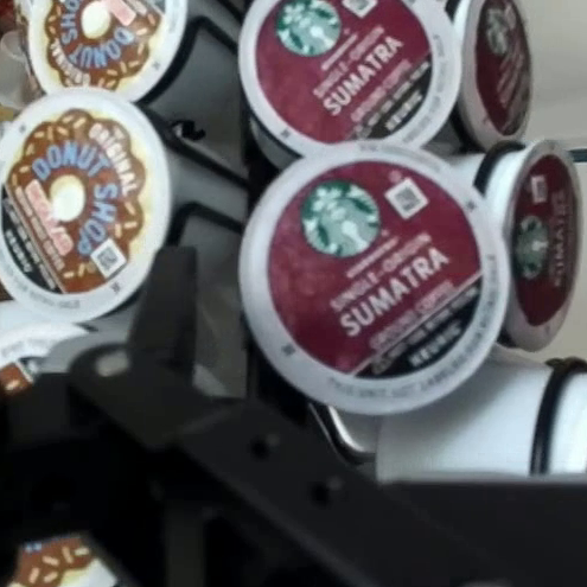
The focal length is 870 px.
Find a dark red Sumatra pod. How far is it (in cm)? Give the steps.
Pixel: (378, 272)
Edges: (372, 142), (372, 414)
Size in the image = 414 - 142 = 272 px
Real size: about 5.0 cm
Distance = focal length * real size / size in the image = 870 * 5.0 / 272 = 16.0 cm
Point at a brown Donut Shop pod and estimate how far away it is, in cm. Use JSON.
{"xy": [76, 204], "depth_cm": 18.3}
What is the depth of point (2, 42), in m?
0.442
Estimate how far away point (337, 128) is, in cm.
18.4
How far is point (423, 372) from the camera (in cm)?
15.4
